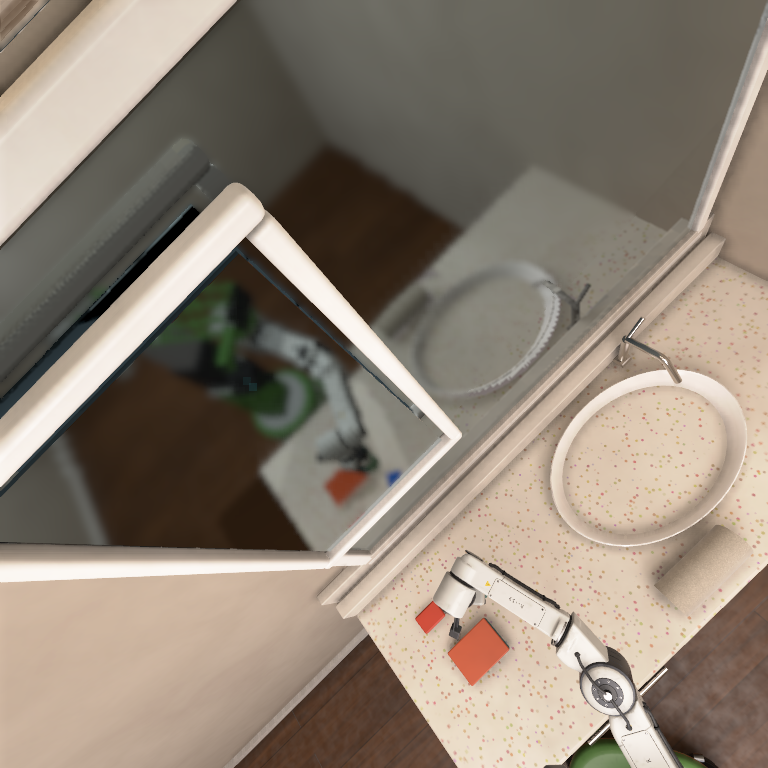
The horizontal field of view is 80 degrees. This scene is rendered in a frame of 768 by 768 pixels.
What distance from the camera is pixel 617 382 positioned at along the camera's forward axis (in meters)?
1.47

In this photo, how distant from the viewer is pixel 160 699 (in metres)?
1.20

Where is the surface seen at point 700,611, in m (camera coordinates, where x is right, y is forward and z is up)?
(0.869, 1.244, -0.625)

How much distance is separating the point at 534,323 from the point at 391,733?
2.18 metres

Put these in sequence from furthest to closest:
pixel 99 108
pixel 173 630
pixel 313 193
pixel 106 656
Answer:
pixel 173 630, pixel 106 656, pixel 313 193, pixel 99 108

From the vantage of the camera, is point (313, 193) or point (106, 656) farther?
point (106, 656)

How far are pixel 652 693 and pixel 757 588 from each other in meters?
0.62

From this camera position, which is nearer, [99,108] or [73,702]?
[99,108]

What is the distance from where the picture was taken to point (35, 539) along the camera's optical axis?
0.47m

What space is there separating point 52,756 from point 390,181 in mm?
1390

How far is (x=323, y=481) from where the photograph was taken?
2.650 feet

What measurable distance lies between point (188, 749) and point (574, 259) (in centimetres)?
213.2

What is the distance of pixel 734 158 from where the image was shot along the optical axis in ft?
4.02

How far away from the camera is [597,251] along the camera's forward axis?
3.494ft

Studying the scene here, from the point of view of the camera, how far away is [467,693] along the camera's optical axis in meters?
1.38

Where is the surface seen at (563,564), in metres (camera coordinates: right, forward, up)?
(0.555, 1.400, -0.558)

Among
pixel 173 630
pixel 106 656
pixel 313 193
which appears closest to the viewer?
pixel 313 193

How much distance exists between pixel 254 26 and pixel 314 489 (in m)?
0.65

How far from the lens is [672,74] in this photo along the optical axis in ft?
2.56

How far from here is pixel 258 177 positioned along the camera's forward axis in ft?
1.43

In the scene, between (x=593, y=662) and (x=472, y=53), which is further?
(x=593, y=662)

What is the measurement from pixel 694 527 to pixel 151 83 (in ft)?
5.20

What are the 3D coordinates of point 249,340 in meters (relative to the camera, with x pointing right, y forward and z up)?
(-0.144, 0.485, 0.047)
